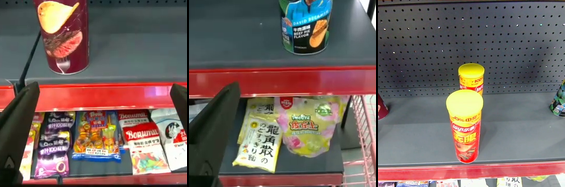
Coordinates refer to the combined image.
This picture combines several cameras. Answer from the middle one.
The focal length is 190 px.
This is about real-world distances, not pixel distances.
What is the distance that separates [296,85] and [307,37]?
64 mm

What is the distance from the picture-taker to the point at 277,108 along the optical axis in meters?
0.53

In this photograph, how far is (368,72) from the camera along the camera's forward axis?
0.25m

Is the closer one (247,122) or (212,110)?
(212,110)

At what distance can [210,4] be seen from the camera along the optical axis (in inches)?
16.58

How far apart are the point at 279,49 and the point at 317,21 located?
70 millimetres

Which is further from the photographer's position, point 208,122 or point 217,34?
point 217,34

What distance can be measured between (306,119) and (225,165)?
0.982ft

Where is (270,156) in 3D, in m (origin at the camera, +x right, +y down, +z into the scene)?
(-0.037, 0.194, 0.595)

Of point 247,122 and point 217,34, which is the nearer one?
point 217,34

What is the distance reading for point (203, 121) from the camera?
0.09 metres

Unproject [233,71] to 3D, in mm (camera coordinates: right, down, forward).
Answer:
(-64, -29, 263)

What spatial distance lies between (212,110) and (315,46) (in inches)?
7.41

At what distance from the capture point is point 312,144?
1.833 feet

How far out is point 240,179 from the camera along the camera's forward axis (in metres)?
0.59

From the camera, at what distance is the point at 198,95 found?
0.28 m

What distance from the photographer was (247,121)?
2.233 ft
